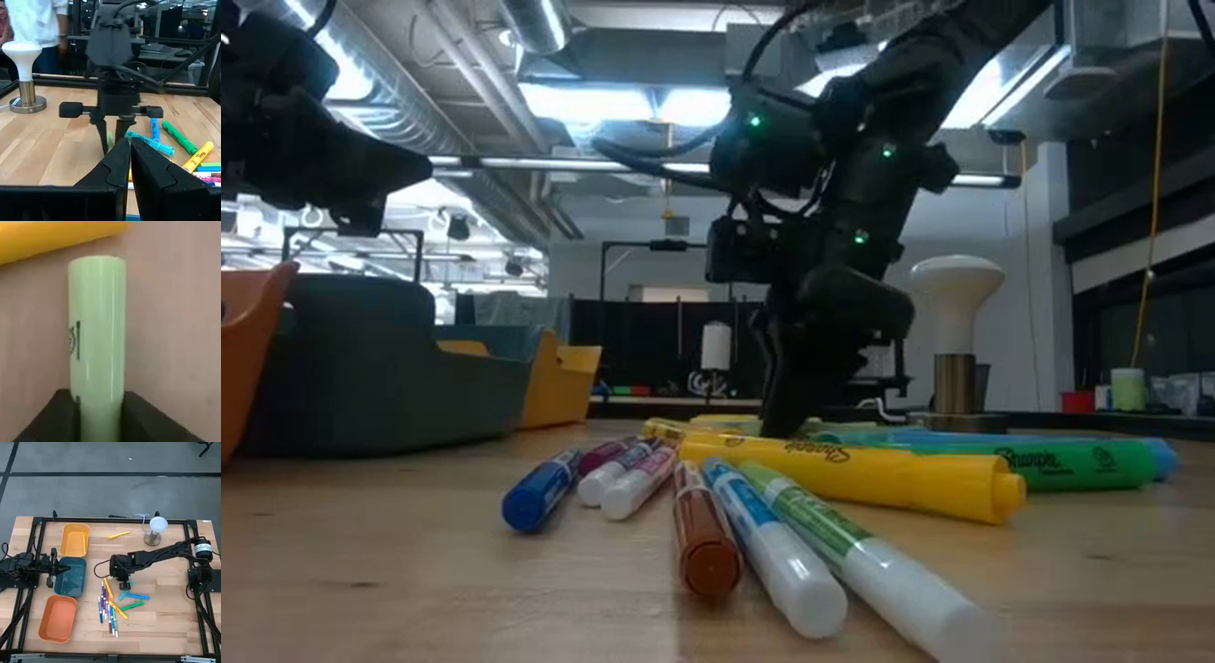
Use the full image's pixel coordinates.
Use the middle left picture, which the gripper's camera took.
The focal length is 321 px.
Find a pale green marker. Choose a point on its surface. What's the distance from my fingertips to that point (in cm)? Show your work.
Where the fingertips would meet: pixel (96, 414), depth ≈ 10.9 cm
Pale green marker: pixel (95, 351), depth ≈ 8.9 cm
Ahead = object depth - fingertip depth = 8.9 - 10.9 = -2.0 cm
Right of the fingertips ≈ -0.2 cm
Down from the fingertips ≈ -2.1 cm
Distance = sqrt(ahead^2 + right^2 + down^2) = sqrt((-2.0)^2 + (-0.2)^2 + (-2.1)^2) = 2.9 cm
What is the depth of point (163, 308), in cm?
12.0
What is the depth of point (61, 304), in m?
0.115
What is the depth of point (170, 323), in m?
0.120
